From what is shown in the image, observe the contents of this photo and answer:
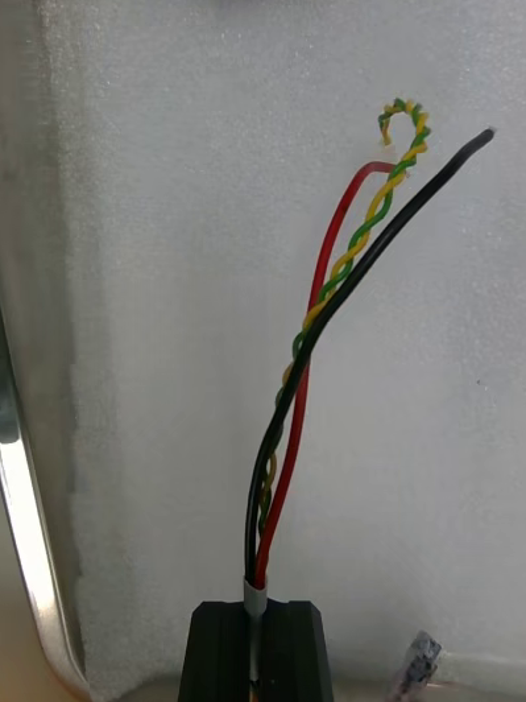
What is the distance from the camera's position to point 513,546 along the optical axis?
147 millimetres

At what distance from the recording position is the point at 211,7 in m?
0.12

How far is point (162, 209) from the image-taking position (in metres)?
0.13

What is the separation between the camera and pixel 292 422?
14.5 cm

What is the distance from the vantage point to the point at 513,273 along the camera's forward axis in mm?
125

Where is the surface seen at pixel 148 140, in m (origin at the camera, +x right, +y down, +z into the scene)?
(-0.028, -0.051, 0.126)

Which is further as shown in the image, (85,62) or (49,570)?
(49,570)

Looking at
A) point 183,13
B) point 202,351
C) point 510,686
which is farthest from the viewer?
point 510,686

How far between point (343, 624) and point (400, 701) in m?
0.03

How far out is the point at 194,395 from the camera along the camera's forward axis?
0.479ft

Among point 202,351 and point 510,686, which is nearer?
point 202,351

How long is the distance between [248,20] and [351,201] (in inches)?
1.79

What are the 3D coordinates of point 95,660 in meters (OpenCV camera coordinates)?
(-0.053, 0.098, 0.161)

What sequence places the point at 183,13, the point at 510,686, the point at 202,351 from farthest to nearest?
the point at 510,686
the point at 202,351
the point at 183,13

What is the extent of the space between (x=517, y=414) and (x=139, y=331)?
0.10 meters

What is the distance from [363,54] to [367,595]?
0.15m

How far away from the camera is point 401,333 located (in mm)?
133

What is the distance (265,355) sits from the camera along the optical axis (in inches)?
5.50

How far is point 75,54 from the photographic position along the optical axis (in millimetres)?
122

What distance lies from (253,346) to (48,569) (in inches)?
3.43

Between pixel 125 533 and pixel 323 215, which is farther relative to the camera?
pixel 125 533

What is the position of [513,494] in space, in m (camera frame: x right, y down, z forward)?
(0.069, 0.039, 0.142)

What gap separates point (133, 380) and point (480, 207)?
100 mm
